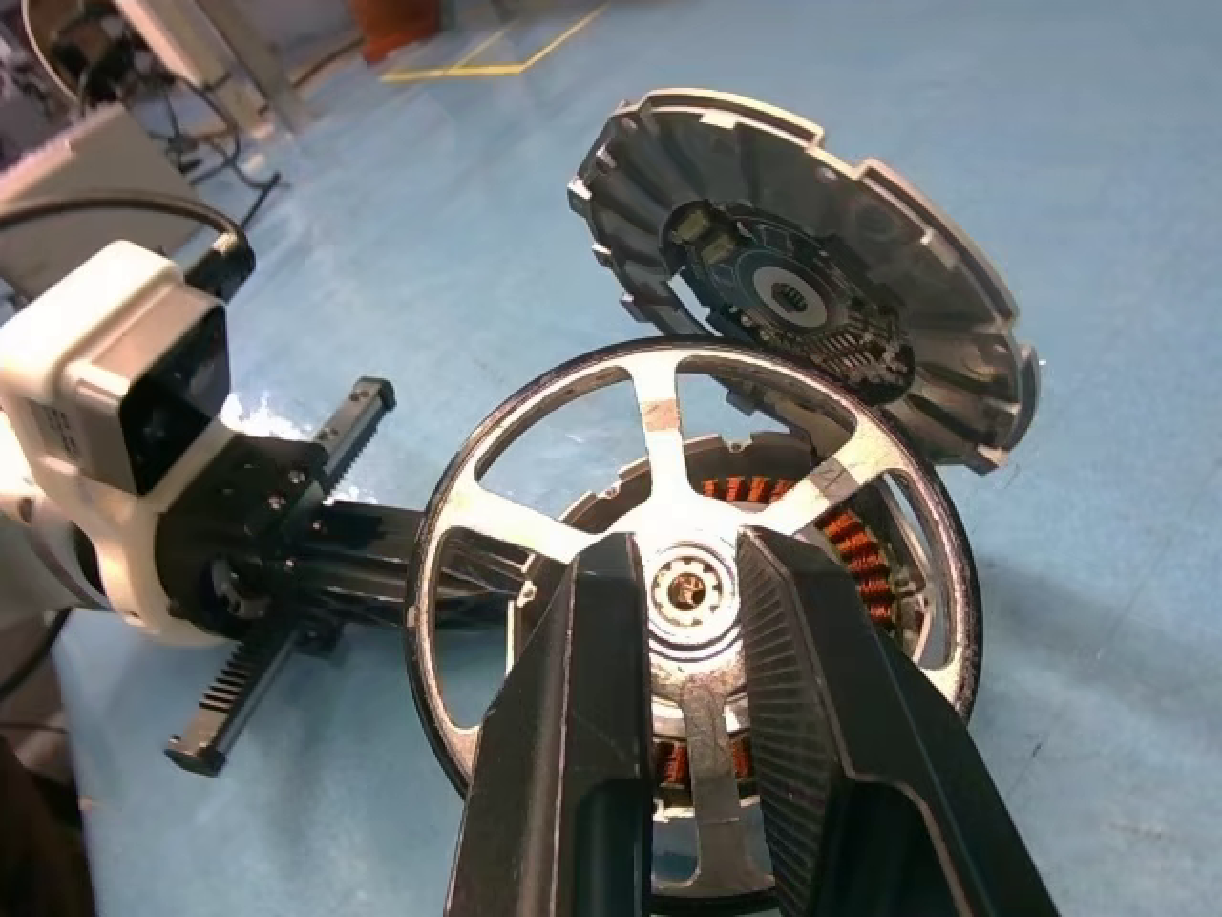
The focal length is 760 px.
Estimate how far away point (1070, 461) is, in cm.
19.5
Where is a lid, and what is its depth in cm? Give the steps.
Position in the image: (812, 256)
Edges: (586, 155), (1038, 371)
Size in pixels = sqrt((1038 - 586)**2 + (371 - 155)**2) = 501 px
True size ~ 7.9 cm
Depth = focal length * true size / size in pixels = 760 * 7.9 / 501 = 12.0 cm
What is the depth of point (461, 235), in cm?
44.8
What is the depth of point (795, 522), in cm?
11.3
